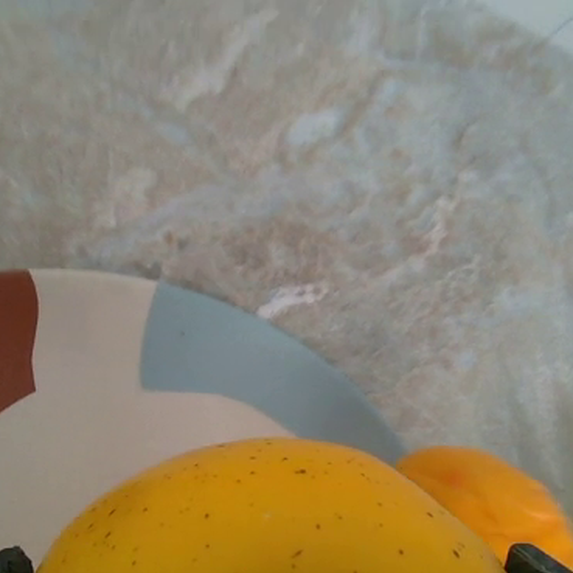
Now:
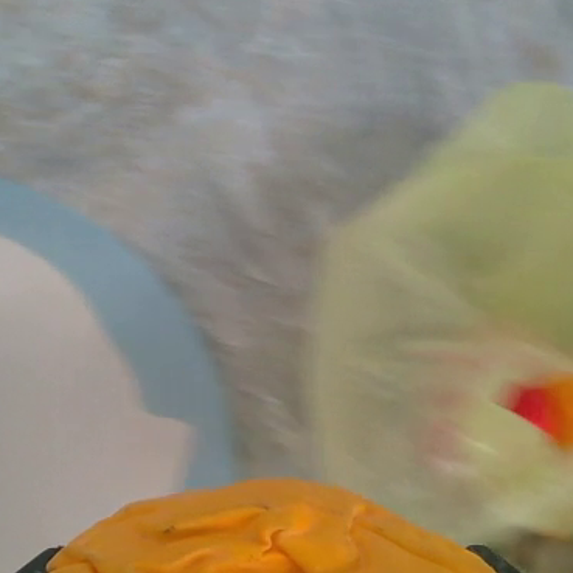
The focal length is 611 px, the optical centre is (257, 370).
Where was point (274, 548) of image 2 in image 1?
moved
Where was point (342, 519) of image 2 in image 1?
moved
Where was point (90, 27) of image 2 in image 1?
[429, 149]
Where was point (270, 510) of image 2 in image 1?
moved
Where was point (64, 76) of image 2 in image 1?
[395, 213]
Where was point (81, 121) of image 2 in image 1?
[404, 283]
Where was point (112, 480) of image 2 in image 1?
out of view
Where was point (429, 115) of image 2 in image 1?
out of view
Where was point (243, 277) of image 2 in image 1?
hidden
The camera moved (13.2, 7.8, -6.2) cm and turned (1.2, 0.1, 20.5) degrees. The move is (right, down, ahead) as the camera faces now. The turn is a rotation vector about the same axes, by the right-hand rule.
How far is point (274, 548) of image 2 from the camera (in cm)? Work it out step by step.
Match in image 1: it moved, so can't triangulate
Depth by eye: about 8.2 cm
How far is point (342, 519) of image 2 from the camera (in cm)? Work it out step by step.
Match in image 1: it moved, so can't triangulate
Depth by eye: about 8.7 cm
